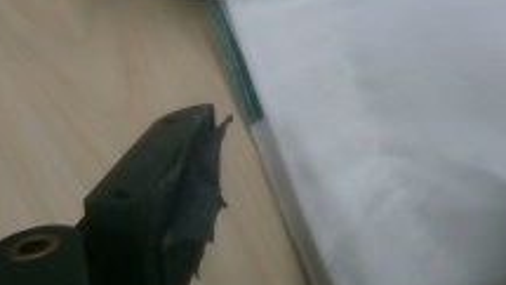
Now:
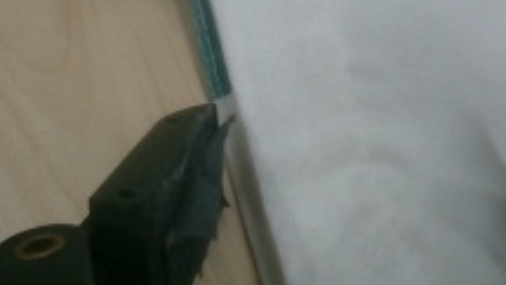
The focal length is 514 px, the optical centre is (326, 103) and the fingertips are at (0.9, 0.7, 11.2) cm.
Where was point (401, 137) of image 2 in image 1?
[406, 132]
